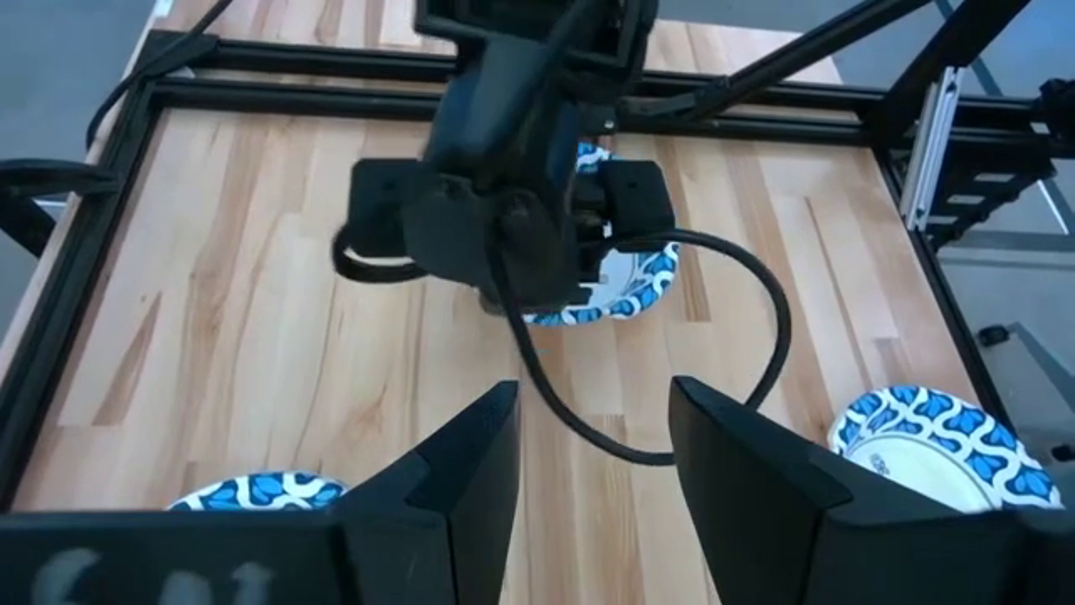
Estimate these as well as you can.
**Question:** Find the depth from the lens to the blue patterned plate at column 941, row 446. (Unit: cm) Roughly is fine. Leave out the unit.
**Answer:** 43

